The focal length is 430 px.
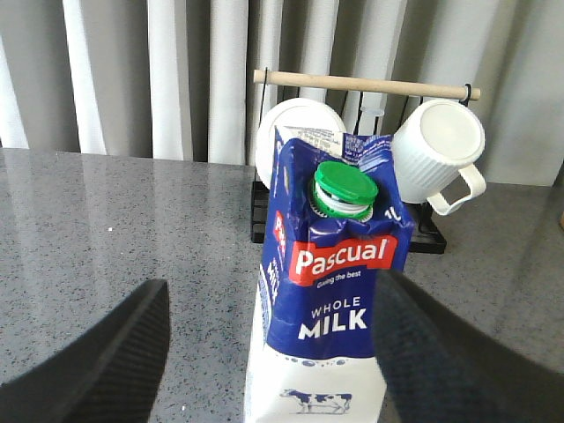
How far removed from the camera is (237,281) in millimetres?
422

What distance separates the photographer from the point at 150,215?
517 mm

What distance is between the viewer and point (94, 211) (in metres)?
0.516

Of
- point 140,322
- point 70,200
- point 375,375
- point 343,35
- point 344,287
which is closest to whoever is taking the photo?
point 140,322

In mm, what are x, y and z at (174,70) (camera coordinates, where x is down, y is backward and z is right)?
(-167, -593, -148)

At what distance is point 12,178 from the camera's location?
1.869 ft

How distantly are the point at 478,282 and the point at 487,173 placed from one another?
0.304 meters

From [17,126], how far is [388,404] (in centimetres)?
60.8

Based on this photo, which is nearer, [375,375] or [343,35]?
[375,375]

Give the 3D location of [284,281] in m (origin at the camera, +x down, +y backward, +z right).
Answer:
(0.040, -0.191, 0.001)

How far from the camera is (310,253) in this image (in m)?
0.182

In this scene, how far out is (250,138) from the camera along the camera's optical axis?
64.7 centimetres

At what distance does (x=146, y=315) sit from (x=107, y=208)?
0.466m

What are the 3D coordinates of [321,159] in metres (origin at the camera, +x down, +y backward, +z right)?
(-0.016, -0.214, 0.019)

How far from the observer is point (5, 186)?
0.550 meters

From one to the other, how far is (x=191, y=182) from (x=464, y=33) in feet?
1.385

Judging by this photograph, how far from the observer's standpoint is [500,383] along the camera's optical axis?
0.066 meters

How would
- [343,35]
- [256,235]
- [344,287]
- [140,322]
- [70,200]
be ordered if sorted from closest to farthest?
[140,322], [344,287], [256,235], [70,200], [343,35]

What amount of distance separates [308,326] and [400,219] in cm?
6.3

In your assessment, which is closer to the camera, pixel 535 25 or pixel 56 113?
pixel 535 25

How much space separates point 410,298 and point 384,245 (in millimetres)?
102

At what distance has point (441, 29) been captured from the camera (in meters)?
0.589

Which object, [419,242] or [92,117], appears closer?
[419,242]
